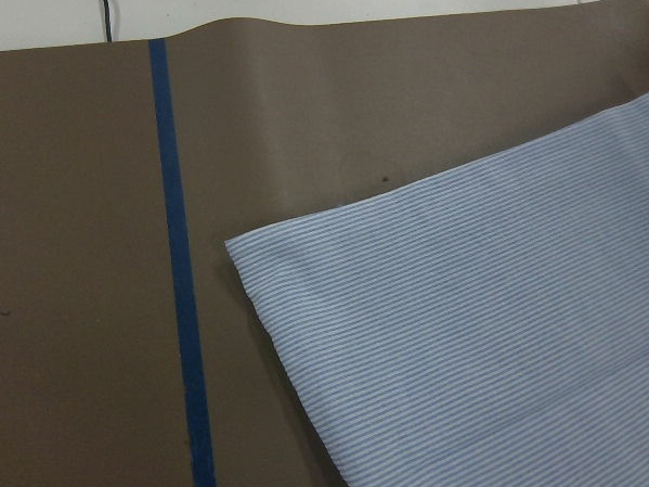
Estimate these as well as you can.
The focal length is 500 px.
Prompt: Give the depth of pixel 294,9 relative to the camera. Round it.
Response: 46 cm.

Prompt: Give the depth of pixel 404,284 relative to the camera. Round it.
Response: 27 cm.

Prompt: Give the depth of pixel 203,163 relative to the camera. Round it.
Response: 28 cm.

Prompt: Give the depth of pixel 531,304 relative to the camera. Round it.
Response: 27 cm.

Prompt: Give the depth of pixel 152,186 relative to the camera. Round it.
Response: 28 cm.

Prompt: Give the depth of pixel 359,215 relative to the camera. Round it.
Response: 28 cm.

